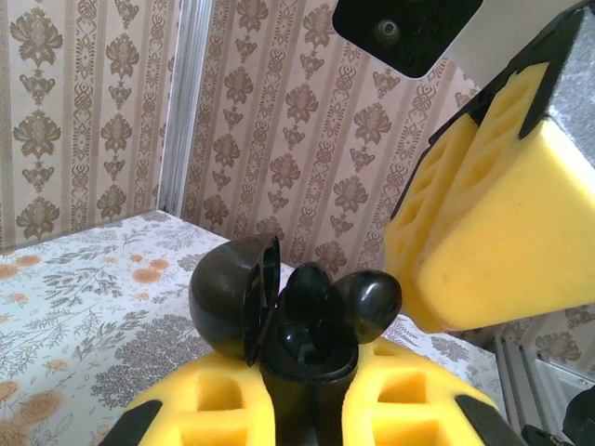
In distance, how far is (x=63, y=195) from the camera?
61.1 centimetres

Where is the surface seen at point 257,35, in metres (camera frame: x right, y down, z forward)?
(-0.081, -0.358, 0.685)

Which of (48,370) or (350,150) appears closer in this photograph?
(48,370)

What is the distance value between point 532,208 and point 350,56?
0.640 meters

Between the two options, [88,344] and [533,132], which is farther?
[88,344]

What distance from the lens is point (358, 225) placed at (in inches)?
27.32

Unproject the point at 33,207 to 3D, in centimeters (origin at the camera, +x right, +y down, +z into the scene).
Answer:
(-42.5, -2.5, 57.1)

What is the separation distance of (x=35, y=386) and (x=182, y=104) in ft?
1.917

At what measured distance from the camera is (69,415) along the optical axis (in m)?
0.322

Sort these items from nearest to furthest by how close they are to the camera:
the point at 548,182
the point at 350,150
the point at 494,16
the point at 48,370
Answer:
the point at 548,182, the point at 494,16, the point at 48,370, the point at 350,150

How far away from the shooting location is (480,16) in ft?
0.374

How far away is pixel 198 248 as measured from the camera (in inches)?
26.40

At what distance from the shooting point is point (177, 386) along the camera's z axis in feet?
0.211

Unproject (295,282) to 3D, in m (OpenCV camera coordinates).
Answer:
(-0.001, 0.015, 0.091)

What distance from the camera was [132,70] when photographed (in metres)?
0.647

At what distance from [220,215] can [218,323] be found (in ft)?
2.523

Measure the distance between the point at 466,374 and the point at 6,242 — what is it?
0.718 metres

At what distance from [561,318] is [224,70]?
2.505ft

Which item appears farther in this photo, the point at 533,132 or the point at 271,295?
the point at 271,295

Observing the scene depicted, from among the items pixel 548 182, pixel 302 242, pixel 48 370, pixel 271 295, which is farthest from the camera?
pixel 302 242

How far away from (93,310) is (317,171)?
0.439 meters

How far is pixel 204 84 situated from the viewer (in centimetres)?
75.4

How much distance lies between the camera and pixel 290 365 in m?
0.069
